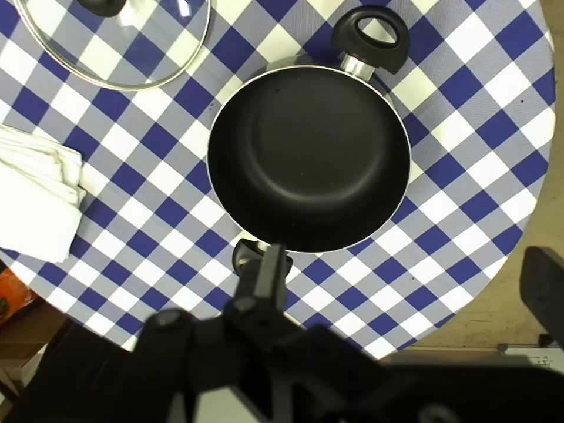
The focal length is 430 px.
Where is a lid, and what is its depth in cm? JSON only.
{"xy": [125, 43], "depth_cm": 55.2}
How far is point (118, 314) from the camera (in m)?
0.798
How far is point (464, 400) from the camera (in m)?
0.084
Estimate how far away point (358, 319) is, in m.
0.772
